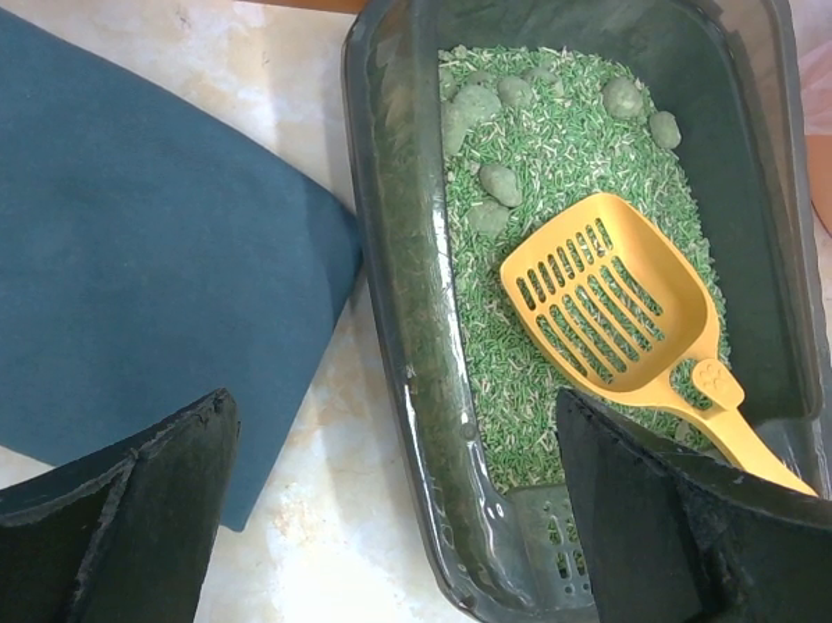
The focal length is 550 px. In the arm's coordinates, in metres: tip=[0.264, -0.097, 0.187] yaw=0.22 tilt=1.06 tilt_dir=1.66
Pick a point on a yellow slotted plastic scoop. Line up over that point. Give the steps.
Yellow slotted plastic scoop: at (607, 298)
Going straight down, the gripper lands at: (331, 418)
Gap right in the image ~ 0.165 m
Gap up in the image ~ 0.073 m
Image right, in the arm's axes = (cos(yaw), sin(yaw)) = (cos(0.22), sin(0.22)) = (0.976, 0.218)
Image up, in the arm's axes = (-sin(yaw), cos(yaw)) = (-0.218, 0.976)
Move = gap right * image right + gap up * image up = 0.165 * (0.976, 0.218) + 0.073 * (-0.218, 0.976) = (0.145, 0.107) m
Goal = tip + move = (0.264, -0.097) + (0.145, 0.107) = (0.409, 0.010) m
Distance to move = sqrt(0.145**2 + 0.107**2) = 0.180 m
Lined up already (within 0.02 m)? 0.180 >= 0.02, so no
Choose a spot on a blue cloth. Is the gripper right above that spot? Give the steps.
Blue cloth: at (141, 263)
Going straight down, the gripper lands at: (331, 418)
Gap right in the image ~ -0.101 m
Gap up in the image ~ 0.075 m
Image right, in the arm's axes = (cos(yaw), sin(yaw)) = (cos(0.22), sin(0.22)) = (0.976, 0.218)
Image up, in the arm's axes = (-sin(yaw), cos(yaw)) = (-0.218, 0.976)
Move = gap right * image right + gap up * image up = -0.101 * (0.976, 0.218) + 0.075 * (-0.218, 0.976) = (-0.115, 0.051) m
Goal = tip + move = (0.264, -0.097) + (-0.115, 0.051) = (0.149, -0.046) m
Distance to move = sqrt((-0.115)**2 + 0.051**2) = 0.126 m
Lined up (within 0.02 m)? 0.126 >= 0.02, so no
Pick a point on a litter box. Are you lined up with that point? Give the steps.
Litter box: at (715, 61)
Going straight down, the gripper lands at: (331, 418)
Gap right in the image ~ 0.231 m
Gap up in the image ~ 0.222 m
Image right, in the arm's axes = (cos(yaw), sin(yaw)) = (cos(0.22), sin(0.22)) = (0.976, 0.218)
Image up, in the arm's axes = (-sin(yaw), cos(yaw)) = (-0.218, 0.976)
Move = gap right * image right + gap up * image up = 0.231 * (0.976, 0.218) + 0.222 * (-0.218, 0.976) = (0.177, 0.267) m
Goal = tip + move = (0.264, -0.097) + (0.177, 0.267) = (0.441, 0.170) m
Distance to move = sqrt(0.177**2 + 0.267**2) = 0.320 m
Lined up (within 0.02 m)? 0.320 >= 0.02, so no
